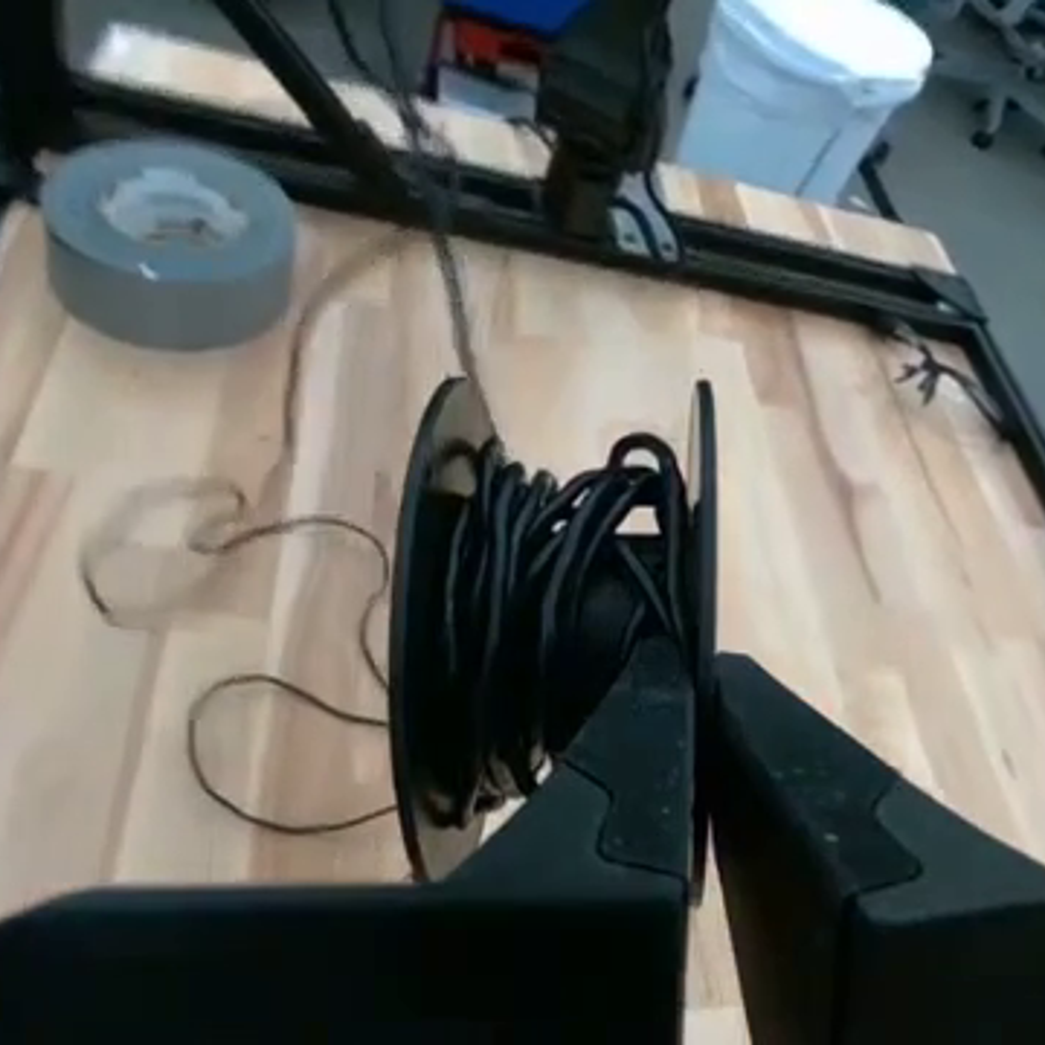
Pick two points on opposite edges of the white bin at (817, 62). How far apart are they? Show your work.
Actual size ~ 37.9 cm
Edges: (701, 64), (892, 112)
Size in pixels = sqrt((892 - 701)**2 + (112 - 64)**2) = 197 px
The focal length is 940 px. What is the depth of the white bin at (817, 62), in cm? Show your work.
Depth = focal length * actual size / size in pixels = 940 * 37.9 / 197 = 180.8 cm
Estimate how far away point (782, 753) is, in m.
0.078
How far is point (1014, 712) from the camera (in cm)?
56.3
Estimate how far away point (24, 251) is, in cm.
54.7
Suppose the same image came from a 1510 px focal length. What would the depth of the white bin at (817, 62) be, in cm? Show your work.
Depth = focal length * actual size / size in pixels = 1510 * 37.9 / 197 = 290.5 cm
